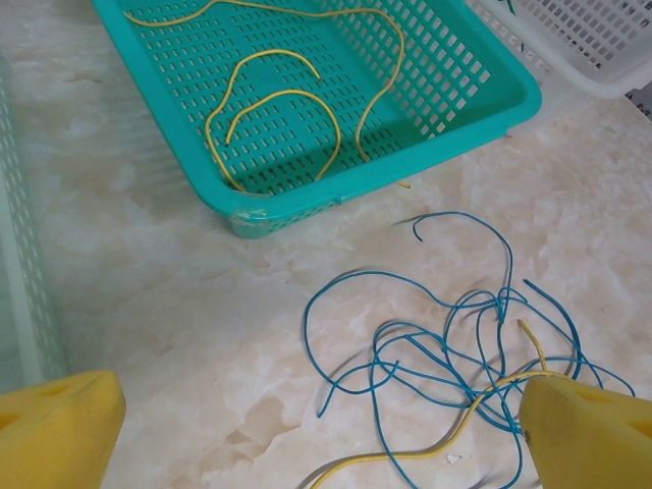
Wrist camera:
Depth check: which is nearer the camera, the surface at (256, 19) or the surface at (140, 418)?
=> The surface at (140, 418).
What's the straight distance from the surface at (140, 418) over to the surface at (629, 48)?
=> 23.9 inches.
i need the depth for the surface at (493, 344)
=> 12.1 inches.
Give me the depth of the surface at (629, 48).
=> 17.9 inches.
What's the 3D distance the surface at (347, 405) to the surface at (493, 344)?
=> 5.0 inches.
How far into the scene is the surface at (347, 405), counting from the camera?
=> 10.4 inches.
Please compute the straight-line distance between the surface at (188, 322) and the surface at (256, 19).
=> 12.4 inches.
